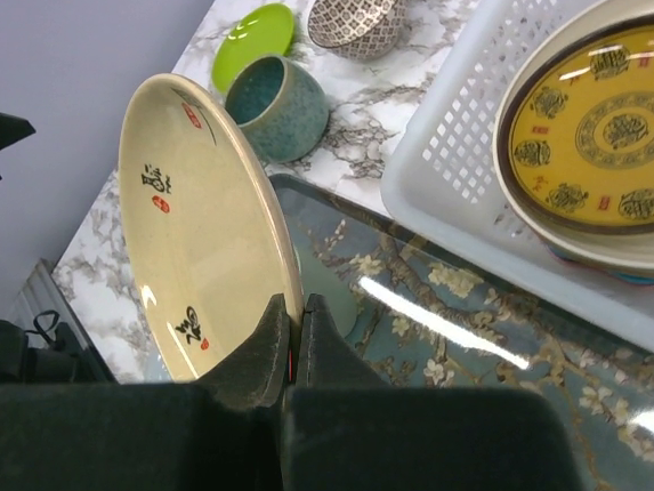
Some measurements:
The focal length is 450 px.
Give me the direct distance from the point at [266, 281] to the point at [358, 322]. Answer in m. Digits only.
0.24

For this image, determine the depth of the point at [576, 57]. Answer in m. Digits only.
0.31

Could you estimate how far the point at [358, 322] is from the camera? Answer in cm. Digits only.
40

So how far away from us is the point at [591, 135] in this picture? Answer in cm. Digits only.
29

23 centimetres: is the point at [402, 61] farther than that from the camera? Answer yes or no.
Yes

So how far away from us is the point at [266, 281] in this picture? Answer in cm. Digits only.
17

